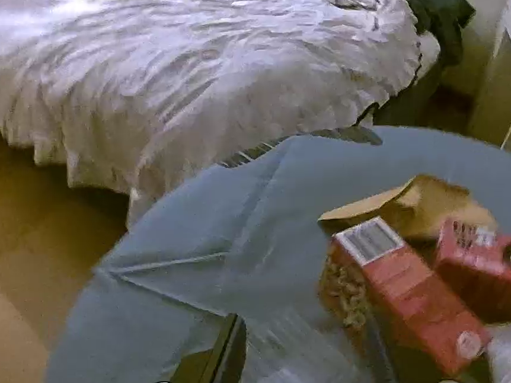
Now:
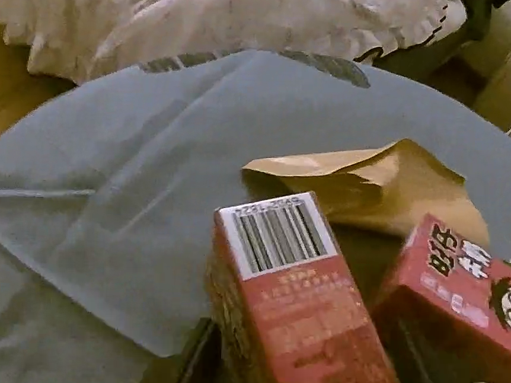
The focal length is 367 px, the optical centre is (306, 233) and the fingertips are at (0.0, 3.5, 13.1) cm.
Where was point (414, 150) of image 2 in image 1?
[427, 180]
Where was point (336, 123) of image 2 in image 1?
[369, 175]
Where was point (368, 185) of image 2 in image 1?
[405, 209]
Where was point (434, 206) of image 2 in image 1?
[451, 213]
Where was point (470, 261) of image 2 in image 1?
[483, 237]
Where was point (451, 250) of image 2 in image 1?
[468, 234]
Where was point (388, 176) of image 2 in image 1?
[415, 201]
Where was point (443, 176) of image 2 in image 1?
[453, 193]
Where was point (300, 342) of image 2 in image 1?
[403, 289]
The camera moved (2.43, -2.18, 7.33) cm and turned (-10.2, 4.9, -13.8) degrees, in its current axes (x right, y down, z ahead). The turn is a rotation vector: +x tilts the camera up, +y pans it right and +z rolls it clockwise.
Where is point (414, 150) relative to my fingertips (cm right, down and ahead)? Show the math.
In image 1: (427, 180)
Lens distortion: small
Without the rotation = (427, 180) rotated by (10.2, -4.9, 13.8) degrees = (414, 141)
Disparity in y = 141 - 150 = -9 px, too small to triangulate
Estimated depth ≈ 19.0 cm
Right of the camera ≈ 5.9 cm
Down from the camera ≈ -4.5 cm
From the fingertips = (right, down, depth) - fingertips = (5.9, -4.5, 19.0) - (0.0, 3.5, 13.1) = (5.9, -8.0, 5.9) cm
If I closed now, would that point be between the fingertips? no
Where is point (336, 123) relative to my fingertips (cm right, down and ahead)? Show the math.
In image 1: (369, 175)
Lens distortion: small
Without the rotation = (369, 175) rotated by (10.2, -4.9, 13.8) degrees = (360, 121)
Disparity in x = 360 - 336 = 24 px
Pixels from centre = 360 - 306 = 54 px
Depth = (focal length * move right - pixels from centre * move ahead) / disparity = (367 * 2.43 - 54 * 7.33) / 24 = (891.81 - 395.82) / 24 = 495.99 / 24 = 20.7 cm
Right of the camera ≈ 1.8 cm
Down from the camera ≈ -6.4 cm
From the fingertips = (right, down, depth) - fingertips = (1.8, -6.4, 20.7) - (0.0, 3.5, 13.1) = (1.8, -9.9, 7.6) cm
If I closed now, would that point be between the fingertips? no
